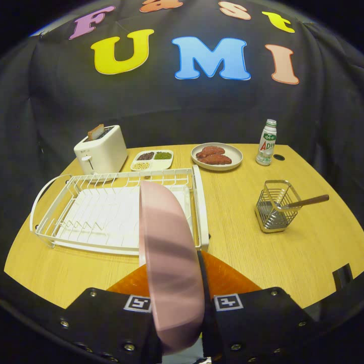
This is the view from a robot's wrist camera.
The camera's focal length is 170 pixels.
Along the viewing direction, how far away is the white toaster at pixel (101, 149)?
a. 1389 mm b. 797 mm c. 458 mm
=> c.
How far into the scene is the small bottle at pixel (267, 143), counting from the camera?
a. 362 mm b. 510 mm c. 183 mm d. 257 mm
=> b.
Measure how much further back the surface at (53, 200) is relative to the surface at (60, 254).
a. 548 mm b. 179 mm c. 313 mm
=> b.
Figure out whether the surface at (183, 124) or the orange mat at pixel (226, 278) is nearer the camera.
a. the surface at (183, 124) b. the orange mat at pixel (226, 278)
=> b.
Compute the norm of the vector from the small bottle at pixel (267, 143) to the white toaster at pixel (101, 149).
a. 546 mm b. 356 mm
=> a.
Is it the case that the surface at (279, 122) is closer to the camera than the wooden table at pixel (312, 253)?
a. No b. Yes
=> a.
